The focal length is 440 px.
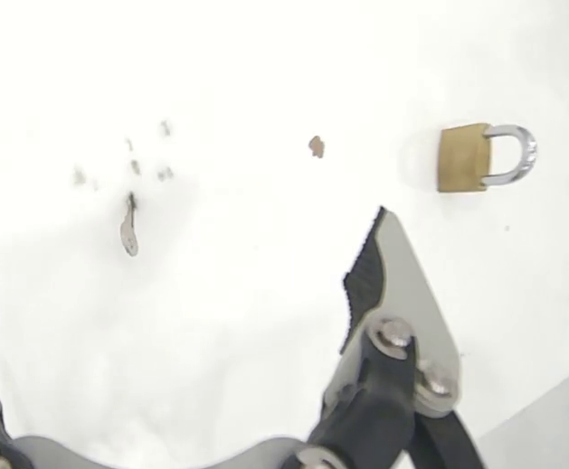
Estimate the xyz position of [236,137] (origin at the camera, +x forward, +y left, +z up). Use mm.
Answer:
(258, 28, 58)

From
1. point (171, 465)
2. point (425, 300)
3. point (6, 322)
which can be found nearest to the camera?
point (425, 300)

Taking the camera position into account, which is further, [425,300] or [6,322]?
[6,322]

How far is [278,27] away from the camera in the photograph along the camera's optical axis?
268 mm

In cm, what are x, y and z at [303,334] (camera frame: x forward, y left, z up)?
(28.8, -1.1, -6.2)

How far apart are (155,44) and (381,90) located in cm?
15.8

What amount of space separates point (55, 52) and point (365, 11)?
0.207 meters

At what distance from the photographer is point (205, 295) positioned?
0.254m

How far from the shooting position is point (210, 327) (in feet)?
0.841

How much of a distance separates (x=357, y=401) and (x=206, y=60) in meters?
0.217

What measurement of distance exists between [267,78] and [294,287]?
0.430ft

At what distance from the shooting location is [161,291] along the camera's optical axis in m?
0.240

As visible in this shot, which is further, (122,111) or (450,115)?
(450,115)

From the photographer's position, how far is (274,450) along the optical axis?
0.226 ft

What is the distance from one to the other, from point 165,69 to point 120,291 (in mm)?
129

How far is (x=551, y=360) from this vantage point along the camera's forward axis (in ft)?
1.314

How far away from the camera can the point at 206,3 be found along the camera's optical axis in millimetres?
244

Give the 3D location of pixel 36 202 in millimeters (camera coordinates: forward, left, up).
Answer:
(203, 127, 15)

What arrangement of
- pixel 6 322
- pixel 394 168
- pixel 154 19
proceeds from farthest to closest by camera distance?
pixel 394 168
pixel 154 19
pixel 6 322

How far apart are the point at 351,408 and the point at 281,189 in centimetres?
20.2

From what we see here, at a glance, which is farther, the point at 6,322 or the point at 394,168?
the point at 394,168

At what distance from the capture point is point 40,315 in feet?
0.684

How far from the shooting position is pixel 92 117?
0.705ft
